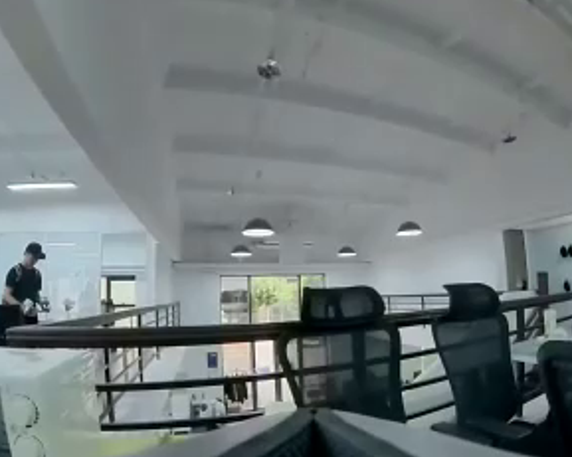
the surface at (416,62)-the surface at (511,402) closer to camera	the surface at (511,402)
which nearer the surface at (291,42) or the surface at (349,359)	the surface at (349,359)
the surface at (307,303) distance to camera	108.9 centimetres
camera range to the surface at (305,398)	97.0 centimetres
the surface at (491,396) depth from viewpoint	102.6 centimetres
